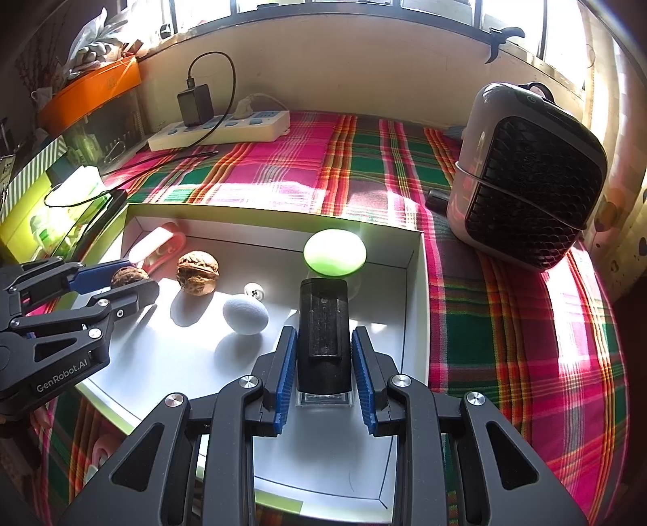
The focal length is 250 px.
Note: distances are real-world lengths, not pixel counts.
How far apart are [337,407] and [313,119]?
15.78 inches

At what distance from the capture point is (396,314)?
14.1 cm

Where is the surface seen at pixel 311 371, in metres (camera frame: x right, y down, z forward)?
(-0.005, 0.044, 0.103)

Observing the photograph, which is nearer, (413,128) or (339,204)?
(339,204)

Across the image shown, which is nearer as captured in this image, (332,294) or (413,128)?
(332,294)

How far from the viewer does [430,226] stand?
7.48 inches

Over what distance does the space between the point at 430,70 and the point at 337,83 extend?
0.16 m

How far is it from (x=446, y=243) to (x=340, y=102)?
13.07 inches

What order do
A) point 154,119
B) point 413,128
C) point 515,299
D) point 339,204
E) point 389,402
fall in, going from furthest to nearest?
point 154,119 > point 413,128 > point 339,204 > point 515,299 > point 389,402

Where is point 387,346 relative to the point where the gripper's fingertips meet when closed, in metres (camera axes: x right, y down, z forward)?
(0.035, 0.005, 0.000)

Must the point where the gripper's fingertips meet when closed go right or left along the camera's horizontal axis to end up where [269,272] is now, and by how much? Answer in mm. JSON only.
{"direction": "left", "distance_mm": 35}

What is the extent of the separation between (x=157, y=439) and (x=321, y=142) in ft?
1.09

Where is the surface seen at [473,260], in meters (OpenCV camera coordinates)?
(0.119, -0.008, 0.169)

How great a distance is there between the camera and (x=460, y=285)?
156 millimetres

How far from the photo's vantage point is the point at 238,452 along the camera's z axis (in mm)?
48

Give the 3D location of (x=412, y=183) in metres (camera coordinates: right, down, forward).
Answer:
(0.095, -0.092, 0.235)

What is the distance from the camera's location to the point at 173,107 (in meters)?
0.38

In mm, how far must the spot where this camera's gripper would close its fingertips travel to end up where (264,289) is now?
51

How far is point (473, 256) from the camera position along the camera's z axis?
0.17 meters

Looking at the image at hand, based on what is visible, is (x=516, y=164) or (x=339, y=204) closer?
(x=516, y=164)

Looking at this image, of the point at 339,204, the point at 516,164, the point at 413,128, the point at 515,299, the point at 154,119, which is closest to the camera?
the point at 516,164

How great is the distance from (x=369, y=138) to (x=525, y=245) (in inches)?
9.83

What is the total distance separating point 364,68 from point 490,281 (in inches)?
14.68

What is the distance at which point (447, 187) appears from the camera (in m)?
0.23

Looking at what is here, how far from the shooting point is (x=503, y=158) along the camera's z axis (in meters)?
0.11

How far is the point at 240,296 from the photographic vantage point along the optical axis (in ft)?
0.40

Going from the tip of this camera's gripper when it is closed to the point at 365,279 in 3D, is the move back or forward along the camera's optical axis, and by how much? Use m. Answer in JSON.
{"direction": "forward", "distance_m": 0.028}
